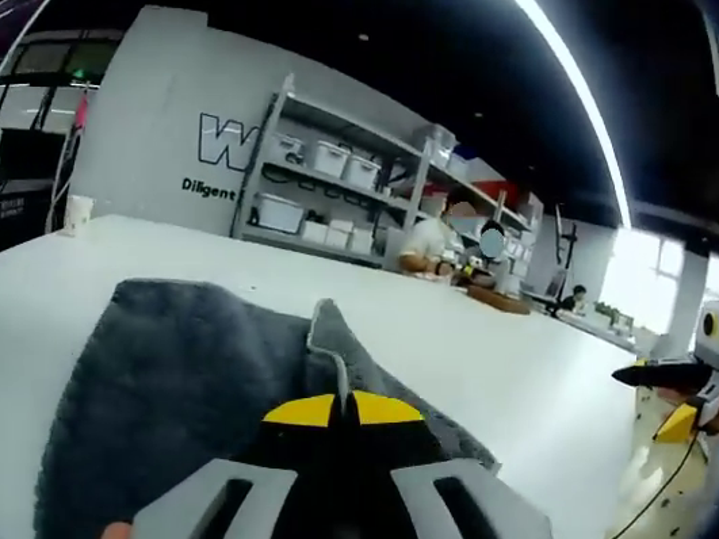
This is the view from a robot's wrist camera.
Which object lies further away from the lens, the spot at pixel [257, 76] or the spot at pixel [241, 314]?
The spot at pixel [257, 76].
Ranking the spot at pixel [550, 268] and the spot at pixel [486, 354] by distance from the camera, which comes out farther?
The spot at pixel [550, 268].
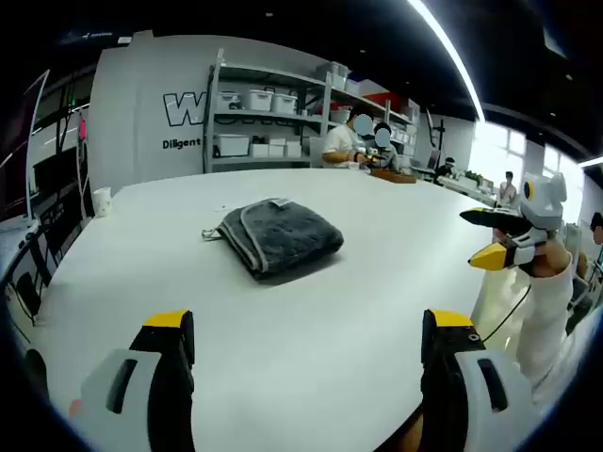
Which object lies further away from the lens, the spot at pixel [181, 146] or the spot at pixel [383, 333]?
The spot at pixel [181, 146].
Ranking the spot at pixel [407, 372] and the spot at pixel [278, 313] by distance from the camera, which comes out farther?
The spot at pixel [278, 313].
